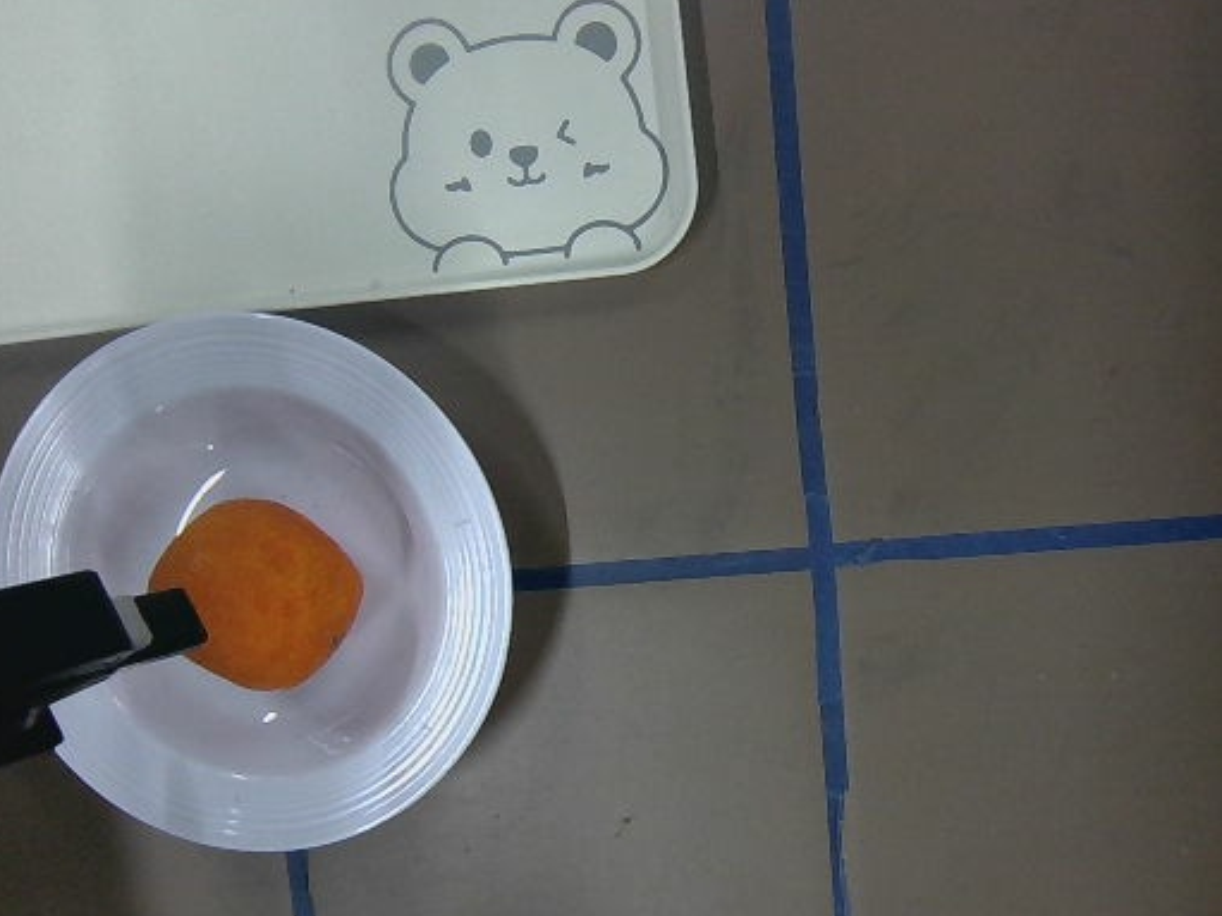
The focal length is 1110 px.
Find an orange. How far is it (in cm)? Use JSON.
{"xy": [266, 577], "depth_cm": 43.1}
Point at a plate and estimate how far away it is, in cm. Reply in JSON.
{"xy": [192, 414], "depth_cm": 45.8}
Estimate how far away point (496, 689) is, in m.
0.456
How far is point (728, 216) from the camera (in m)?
0.456
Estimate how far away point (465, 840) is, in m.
0.494
